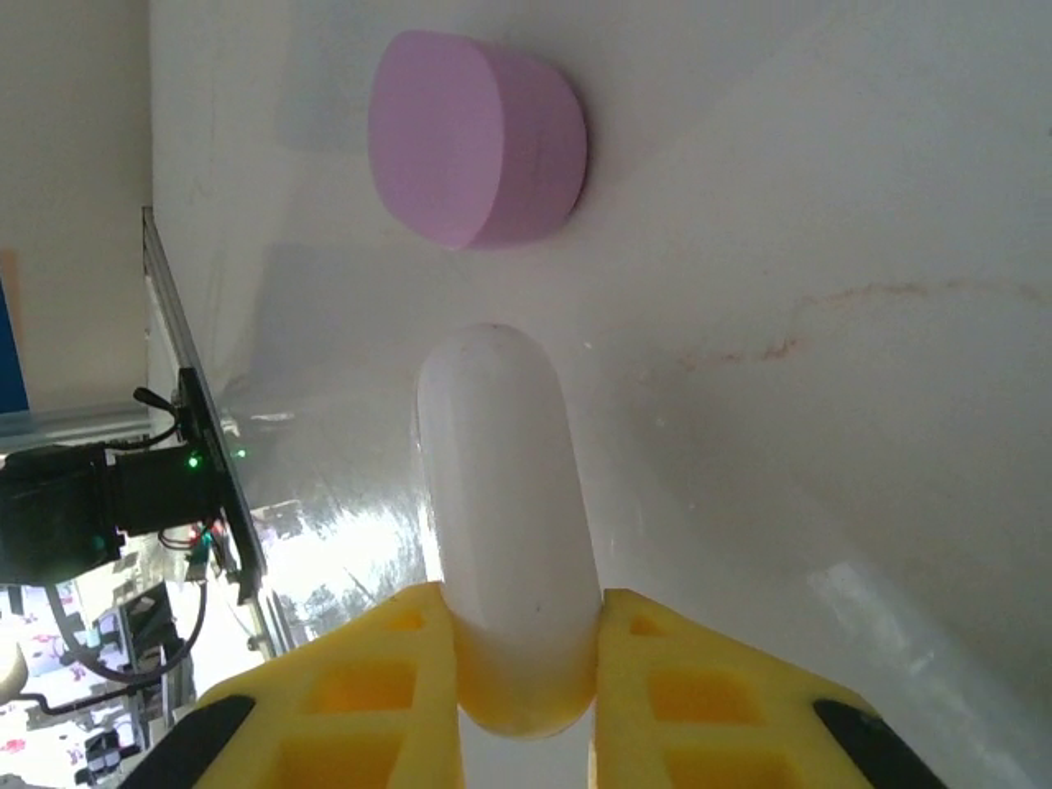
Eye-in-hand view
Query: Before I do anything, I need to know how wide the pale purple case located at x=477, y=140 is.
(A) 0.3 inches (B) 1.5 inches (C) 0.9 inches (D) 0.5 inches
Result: B
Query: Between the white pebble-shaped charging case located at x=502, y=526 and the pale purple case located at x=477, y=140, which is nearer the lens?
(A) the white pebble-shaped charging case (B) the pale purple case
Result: A
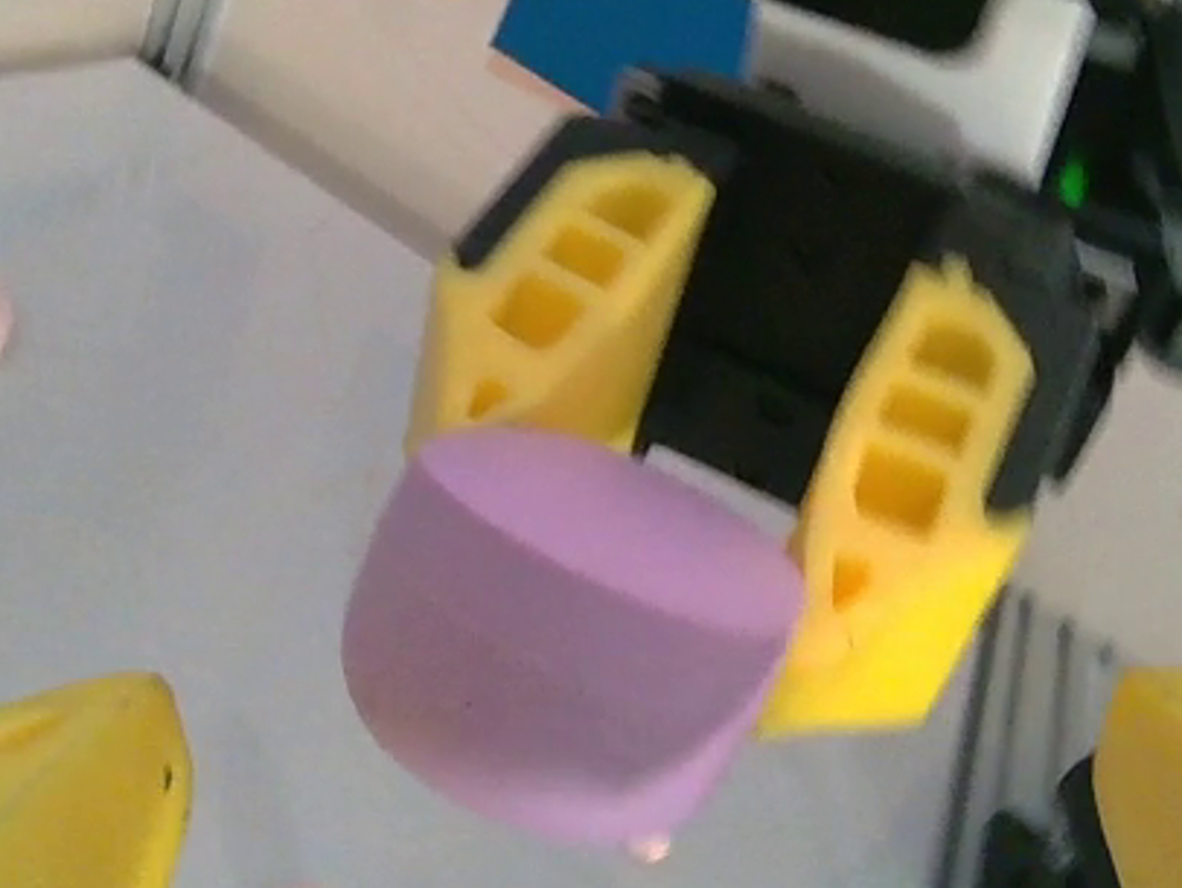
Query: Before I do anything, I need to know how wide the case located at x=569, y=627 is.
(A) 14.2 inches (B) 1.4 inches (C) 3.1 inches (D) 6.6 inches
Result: B
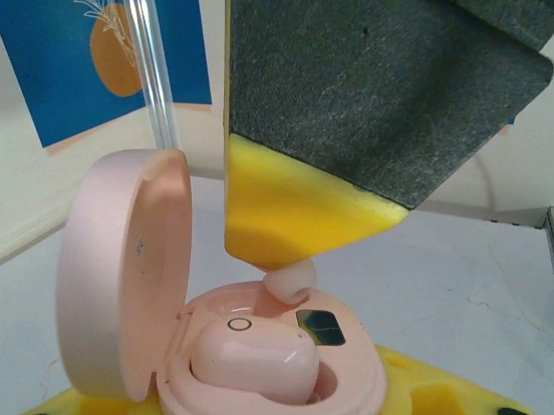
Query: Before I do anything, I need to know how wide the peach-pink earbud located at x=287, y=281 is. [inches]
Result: 0.4 inches
